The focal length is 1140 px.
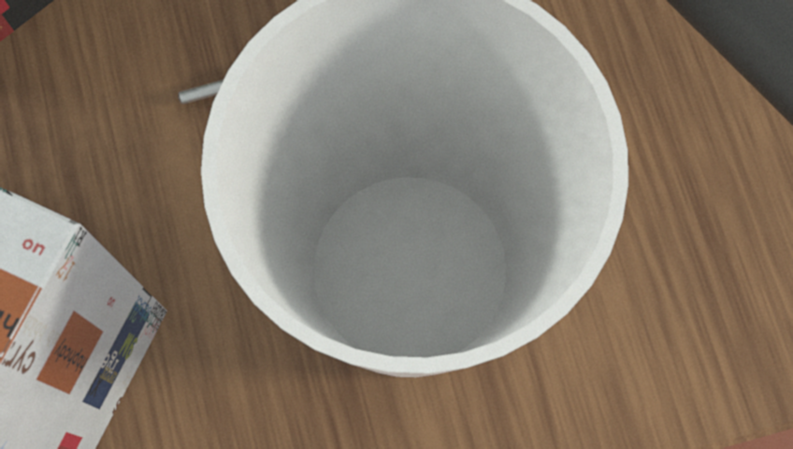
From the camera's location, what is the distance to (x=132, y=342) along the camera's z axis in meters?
0.305

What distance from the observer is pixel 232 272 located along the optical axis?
22.6cm

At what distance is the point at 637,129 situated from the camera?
340 millimetres

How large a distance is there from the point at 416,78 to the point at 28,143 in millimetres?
130

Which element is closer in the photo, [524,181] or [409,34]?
[409,34]

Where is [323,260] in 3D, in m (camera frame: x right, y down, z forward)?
(-0.021, 0.010, 0.325)

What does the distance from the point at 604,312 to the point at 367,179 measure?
7.8 cm

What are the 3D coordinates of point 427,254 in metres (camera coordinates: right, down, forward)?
(0.009, 0.009, 0.326)

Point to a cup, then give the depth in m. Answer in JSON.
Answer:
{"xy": [414, 178], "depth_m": 0.332}

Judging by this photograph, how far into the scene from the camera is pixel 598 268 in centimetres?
22.6

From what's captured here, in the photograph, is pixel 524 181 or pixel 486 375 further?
pixel 486 375

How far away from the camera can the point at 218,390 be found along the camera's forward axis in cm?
31.9

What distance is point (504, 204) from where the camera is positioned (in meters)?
0.312

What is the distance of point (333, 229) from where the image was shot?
1.075 feet

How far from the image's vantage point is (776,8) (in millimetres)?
274

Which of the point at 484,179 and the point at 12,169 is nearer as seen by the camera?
the point at 484,179

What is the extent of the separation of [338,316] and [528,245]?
5.9 centimetres

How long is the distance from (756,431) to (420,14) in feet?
0.506
